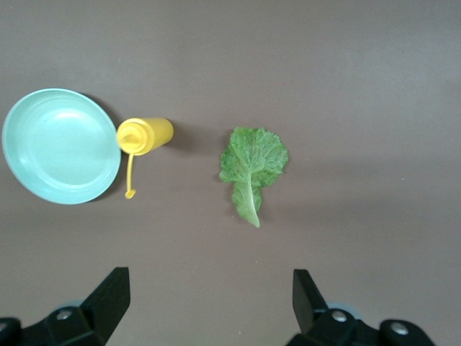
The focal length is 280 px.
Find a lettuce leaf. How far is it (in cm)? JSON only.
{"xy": [255, 158], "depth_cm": 48.2}
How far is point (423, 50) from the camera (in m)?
0.459
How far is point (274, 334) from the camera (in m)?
0.586
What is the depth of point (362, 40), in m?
0.456
